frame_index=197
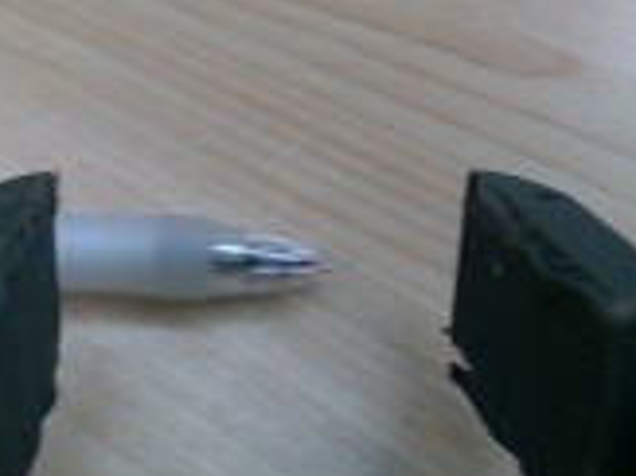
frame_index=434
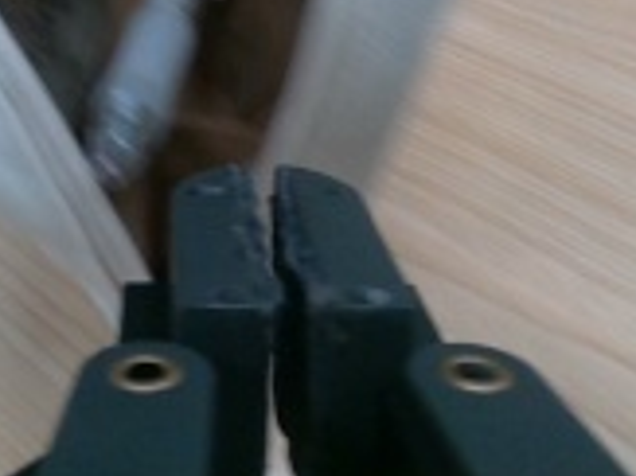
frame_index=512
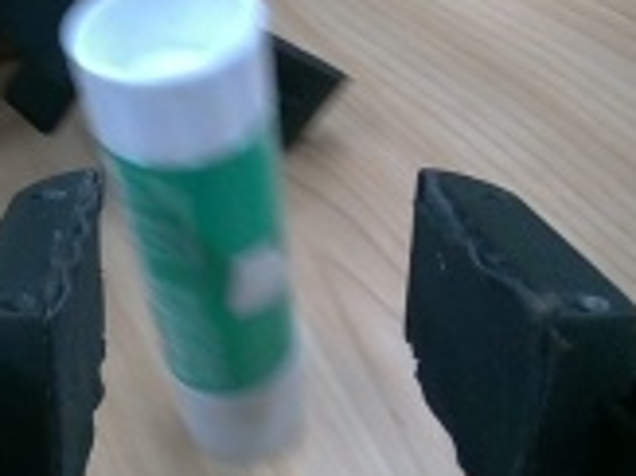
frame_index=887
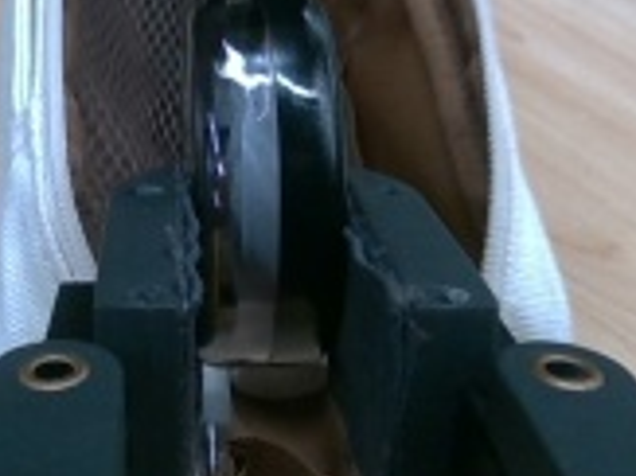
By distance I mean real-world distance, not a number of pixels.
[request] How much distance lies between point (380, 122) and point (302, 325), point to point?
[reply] about 4.2 inches
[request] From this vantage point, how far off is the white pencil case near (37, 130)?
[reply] about 5.0 inches
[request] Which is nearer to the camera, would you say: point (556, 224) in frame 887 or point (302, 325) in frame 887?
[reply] point (302, 325) in frame 887
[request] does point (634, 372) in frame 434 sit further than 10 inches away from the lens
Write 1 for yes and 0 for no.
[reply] 0
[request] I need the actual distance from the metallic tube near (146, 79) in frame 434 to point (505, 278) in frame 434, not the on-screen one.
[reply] about 3.5 inches
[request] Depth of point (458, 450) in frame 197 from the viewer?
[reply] about 4.6 inches
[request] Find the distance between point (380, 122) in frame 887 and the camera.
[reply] about 7.8 inches
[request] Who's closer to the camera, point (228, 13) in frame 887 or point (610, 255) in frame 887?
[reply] point (228, 13) in frame 887
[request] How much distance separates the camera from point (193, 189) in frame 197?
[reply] about 5.1 inches
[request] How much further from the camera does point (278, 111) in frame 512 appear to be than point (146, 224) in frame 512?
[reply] about 3.4 inches
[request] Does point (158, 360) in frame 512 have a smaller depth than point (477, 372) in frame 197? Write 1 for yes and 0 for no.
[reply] 0
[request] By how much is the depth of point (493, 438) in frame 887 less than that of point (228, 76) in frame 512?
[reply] 1.4 inches
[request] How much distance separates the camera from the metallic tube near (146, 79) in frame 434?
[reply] about 5.3 inches
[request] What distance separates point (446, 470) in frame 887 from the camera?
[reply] about 3.3 inches
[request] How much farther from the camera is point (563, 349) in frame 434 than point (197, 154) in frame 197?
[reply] 1.6 inches
